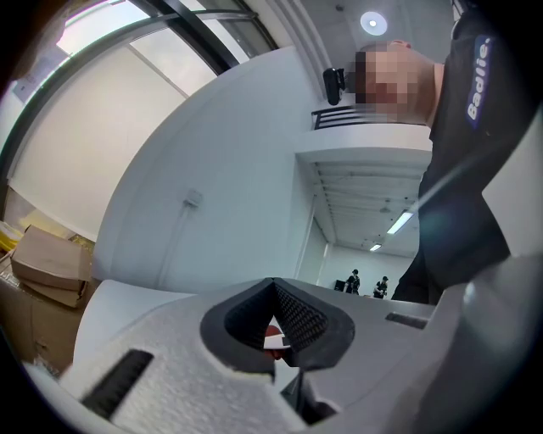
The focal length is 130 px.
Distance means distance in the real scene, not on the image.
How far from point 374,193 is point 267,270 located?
85.13 inches

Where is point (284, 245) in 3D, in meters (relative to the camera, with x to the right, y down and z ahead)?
(0.153, 0.355, 1.537)

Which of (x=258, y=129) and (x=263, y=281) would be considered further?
(x=258, y=129)

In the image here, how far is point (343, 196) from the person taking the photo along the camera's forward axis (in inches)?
91.18

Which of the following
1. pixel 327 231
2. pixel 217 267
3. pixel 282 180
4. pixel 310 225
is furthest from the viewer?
pixel 327 231

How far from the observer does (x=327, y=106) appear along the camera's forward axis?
79.64 inches

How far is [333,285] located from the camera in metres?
4.244

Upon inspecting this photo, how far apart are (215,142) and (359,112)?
7.400 ft

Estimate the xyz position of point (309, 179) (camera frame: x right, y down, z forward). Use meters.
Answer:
(0.607, -0.611, 2.006)

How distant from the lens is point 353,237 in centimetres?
409.5

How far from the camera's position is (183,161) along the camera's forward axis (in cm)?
56.1

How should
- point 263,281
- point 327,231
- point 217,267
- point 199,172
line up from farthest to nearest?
point 327,231, point 217,267, point 199,172, point 263,281

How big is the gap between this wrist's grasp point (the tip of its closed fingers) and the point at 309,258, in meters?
3.273

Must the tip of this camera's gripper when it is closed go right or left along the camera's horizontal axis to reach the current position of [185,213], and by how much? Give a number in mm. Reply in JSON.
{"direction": "left", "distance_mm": 473}

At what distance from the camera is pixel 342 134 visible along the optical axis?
1242 mm

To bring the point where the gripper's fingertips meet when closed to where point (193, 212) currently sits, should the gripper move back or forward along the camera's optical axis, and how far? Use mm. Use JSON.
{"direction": "forward", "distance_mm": 540}

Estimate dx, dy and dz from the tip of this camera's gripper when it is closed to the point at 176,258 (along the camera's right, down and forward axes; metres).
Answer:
(-0.523, 0.171, 0.465)

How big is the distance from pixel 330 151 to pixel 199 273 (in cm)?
166.4

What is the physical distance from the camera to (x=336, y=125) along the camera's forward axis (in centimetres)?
158.0

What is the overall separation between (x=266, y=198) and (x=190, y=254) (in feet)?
2.529

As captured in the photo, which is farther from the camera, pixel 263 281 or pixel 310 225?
pixel 310 225

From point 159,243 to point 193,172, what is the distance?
41.3cm

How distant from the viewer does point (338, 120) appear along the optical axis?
63.17 inches

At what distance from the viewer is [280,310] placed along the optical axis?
0.092 m

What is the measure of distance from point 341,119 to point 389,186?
129.2 cm

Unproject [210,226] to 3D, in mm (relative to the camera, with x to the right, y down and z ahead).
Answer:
(-378, 64, 744)

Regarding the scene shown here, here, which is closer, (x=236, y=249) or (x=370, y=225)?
(x=236, y=249)
